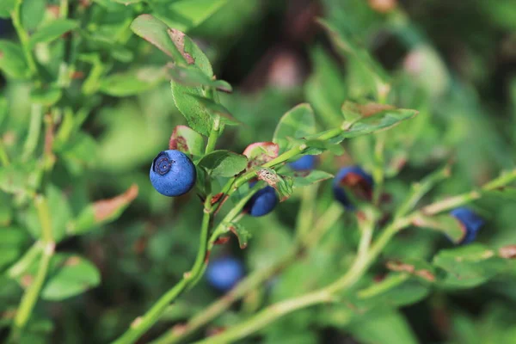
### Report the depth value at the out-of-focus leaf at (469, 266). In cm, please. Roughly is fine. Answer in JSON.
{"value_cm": 20}

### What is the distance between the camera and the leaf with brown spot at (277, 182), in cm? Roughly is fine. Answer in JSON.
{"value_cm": 16}

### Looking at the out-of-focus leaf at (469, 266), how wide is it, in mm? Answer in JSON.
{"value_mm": 9}

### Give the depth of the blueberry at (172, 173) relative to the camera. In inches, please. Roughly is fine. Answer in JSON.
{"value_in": 6}

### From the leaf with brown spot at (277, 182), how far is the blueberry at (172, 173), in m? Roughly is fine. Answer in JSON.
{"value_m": 0.02}

